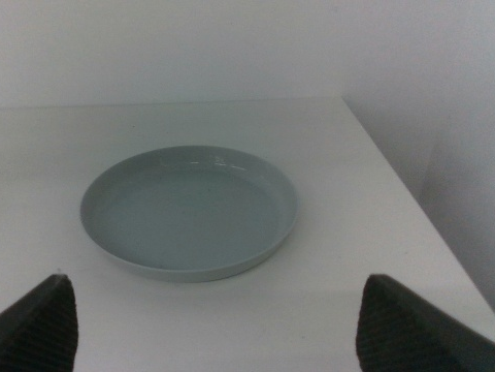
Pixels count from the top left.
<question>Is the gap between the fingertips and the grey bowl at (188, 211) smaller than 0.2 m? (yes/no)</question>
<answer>No</answer>
